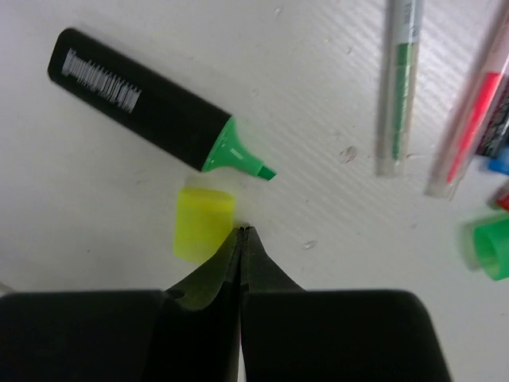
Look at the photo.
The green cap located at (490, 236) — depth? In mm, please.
About 137 millimetres
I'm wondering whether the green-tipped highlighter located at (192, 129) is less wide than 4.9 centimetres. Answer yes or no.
Yes
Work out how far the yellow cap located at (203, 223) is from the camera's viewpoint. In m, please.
About 0.15 metres
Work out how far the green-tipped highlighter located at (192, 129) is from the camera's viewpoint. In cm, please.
About 12 centimetres
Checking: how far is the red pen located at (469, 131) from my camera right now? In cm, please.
About 13 centimetres
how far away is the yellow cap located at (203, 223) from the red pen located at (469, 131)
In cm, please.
About 12 centimetres
